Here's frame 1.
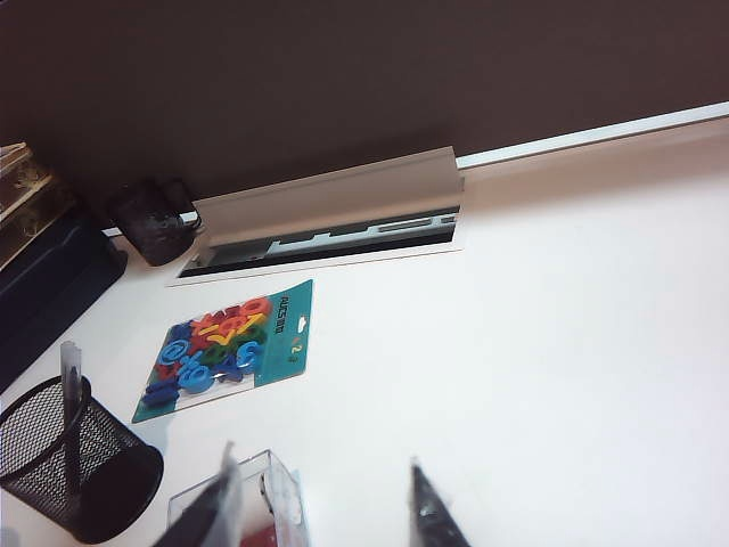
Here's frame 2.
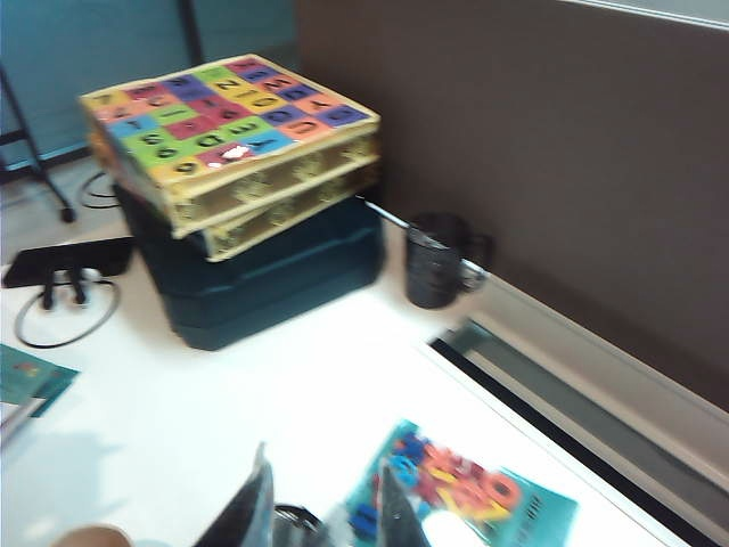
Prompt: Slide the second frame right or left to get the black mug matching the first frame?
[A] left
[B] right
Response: A

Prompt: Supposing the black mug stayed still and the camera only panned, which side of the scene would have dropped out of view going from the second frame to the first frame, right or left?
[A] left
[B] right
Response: A

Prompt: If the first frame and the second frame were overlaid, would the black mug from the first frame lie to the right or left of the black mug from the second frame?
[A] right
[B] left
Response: B

